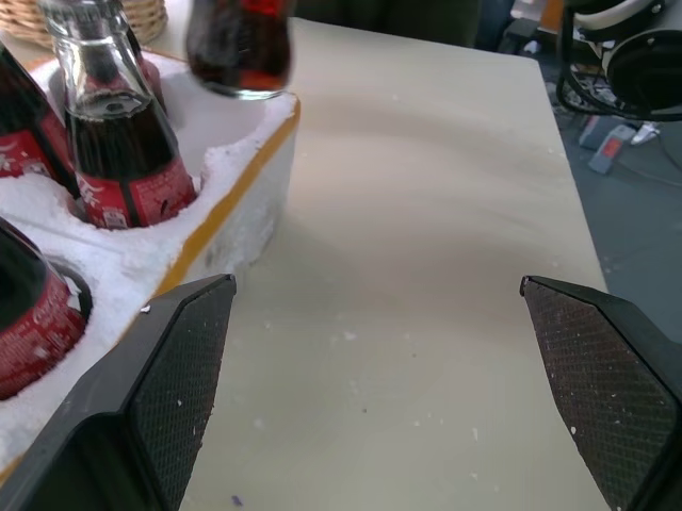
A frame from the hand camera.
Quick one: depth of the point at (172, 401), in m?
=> 0.067 m
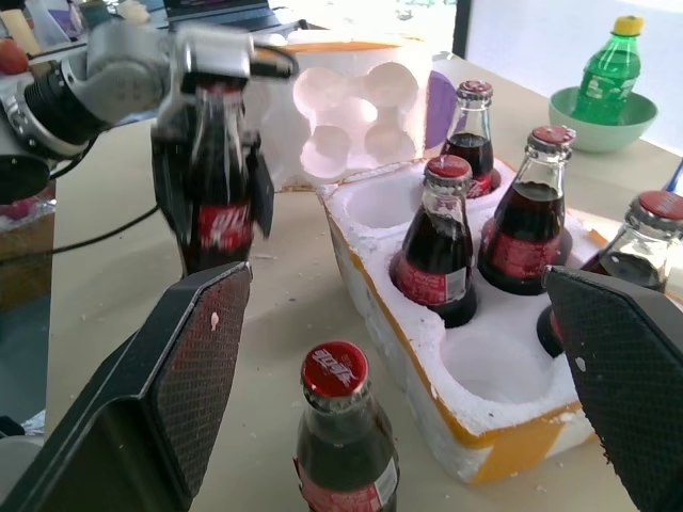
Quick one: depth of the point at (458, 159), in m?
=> 0.259 m
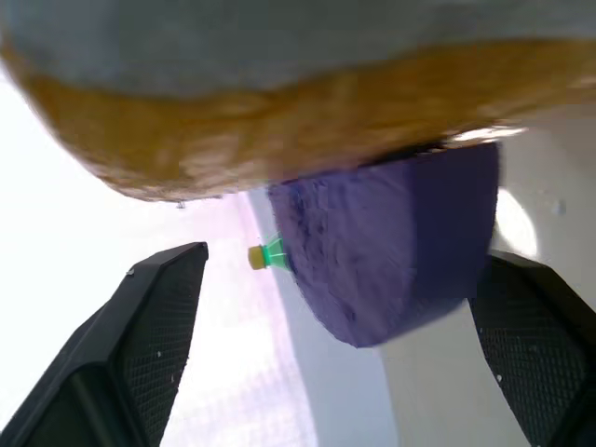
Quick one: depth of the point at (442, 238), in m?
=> 0.067 m
